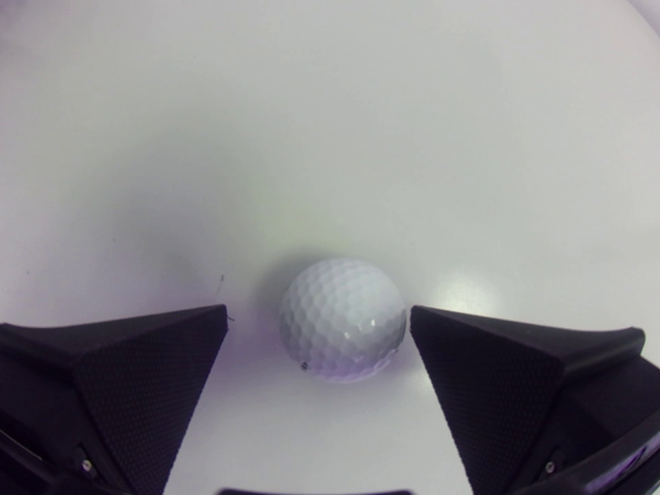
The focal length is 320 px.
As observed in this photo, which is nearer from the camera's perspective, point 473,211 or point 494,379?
point 494,379

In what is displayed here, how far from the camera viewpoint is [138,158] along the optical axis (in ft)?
0.448

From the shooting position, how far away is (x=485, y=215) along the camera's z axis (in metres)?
0.135

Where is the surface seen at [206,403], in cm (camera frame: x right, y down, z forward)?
(-5.6, 7.2, 12.4)

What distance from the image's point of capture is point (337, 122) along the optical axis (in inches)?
5.48

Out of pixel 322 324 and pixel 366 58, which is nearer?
pixel 322 324

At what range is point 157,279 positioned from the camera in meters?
0.130

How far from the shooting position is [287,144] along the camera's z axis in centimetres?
13.8

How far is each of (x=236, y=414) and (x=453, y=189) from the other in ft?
0.467

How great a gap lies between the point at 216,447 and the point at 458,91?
217 mm

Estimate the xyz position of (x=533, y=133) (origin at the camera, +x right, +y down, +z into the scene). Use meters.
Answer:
(0.114, -0.062, 0.141)

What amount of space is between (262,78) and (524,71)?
15.9 cm

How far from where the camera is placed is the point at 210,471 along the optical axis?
0.119 metres

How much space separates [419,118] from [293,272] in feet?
0.309

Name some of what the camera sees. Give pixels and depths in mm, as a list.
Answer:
- table (335, 138): 138 mm
- white golf ball (342, 320): 93 mm

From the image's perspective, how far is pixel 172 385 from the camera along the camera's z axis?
0.072 metres

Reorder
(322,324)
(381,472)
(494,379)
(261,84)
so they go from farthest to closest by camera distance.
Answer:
(261,84), (381,472), (322,324), (494,379)

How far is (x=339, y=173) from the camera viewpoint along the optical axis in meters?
0.136
